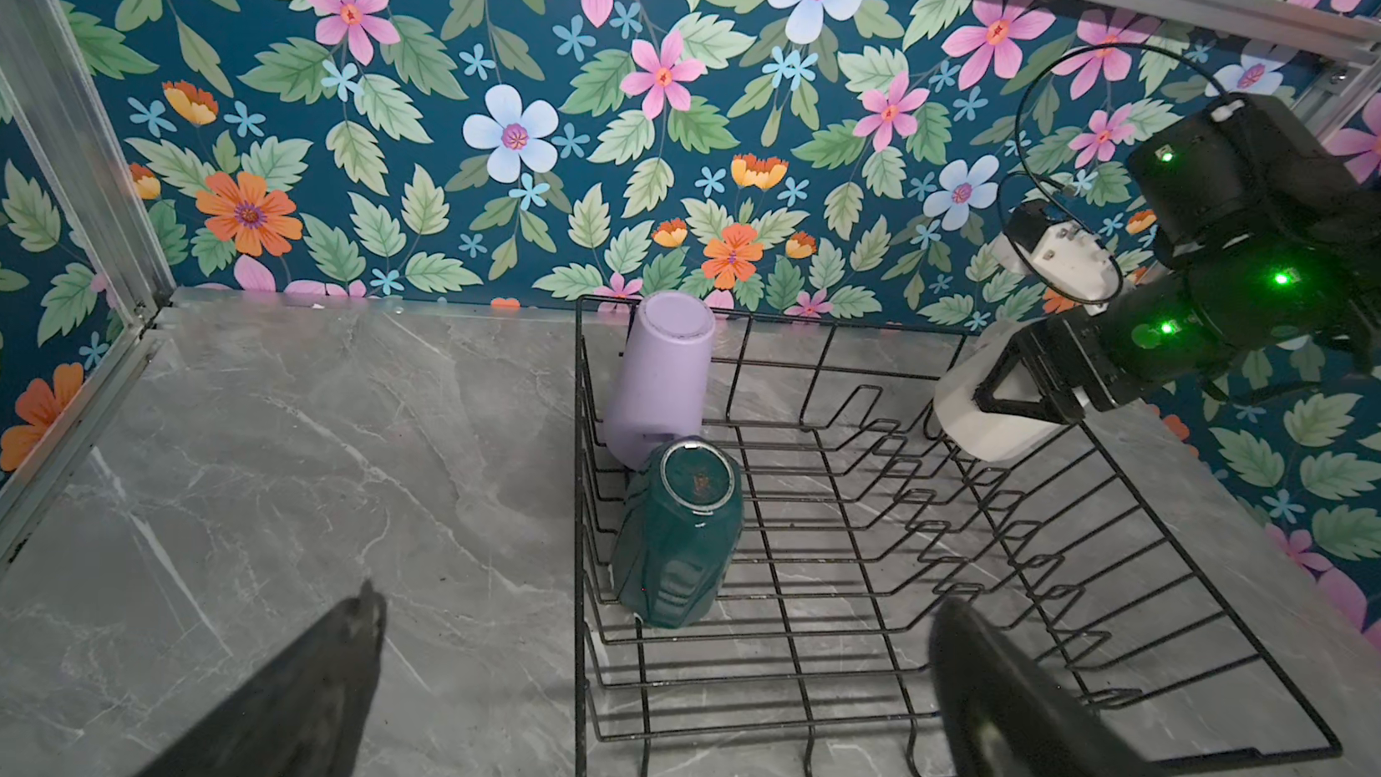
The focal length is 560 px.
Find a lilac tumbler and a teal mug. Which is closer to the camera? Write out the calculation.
Lilac tumbler: pixel (657, 403), depth ≈ 43.3 cm
Teal mug: pixel (684, 495), depth ≈ 33.2 cm
Compare the depths: 33.2 < 43.3
Answer: teal mug
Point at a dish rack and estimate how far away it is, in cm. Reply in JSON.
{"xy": [774, 703], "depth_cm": 38.8}
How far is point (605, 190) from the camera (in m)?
0.58
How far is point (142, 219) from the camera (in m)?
0.53
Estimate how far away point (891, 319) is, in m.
0.75
